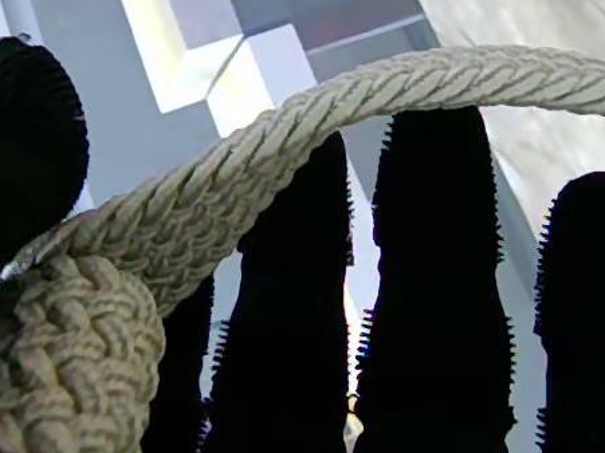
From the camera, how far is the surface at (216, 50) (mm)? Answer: ~463 mm
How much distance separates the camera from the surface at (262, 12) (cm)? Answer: ~47.1 cm
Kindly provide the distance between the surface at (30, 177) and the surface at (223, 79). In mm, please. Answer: ~396 mm
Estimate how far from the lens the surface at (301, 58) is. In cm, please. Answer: ~46.8 cm
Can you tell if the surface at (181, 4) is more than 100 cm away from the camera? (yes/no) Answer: No
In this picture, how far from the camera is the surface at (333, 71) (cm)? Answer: ~46.8 cm
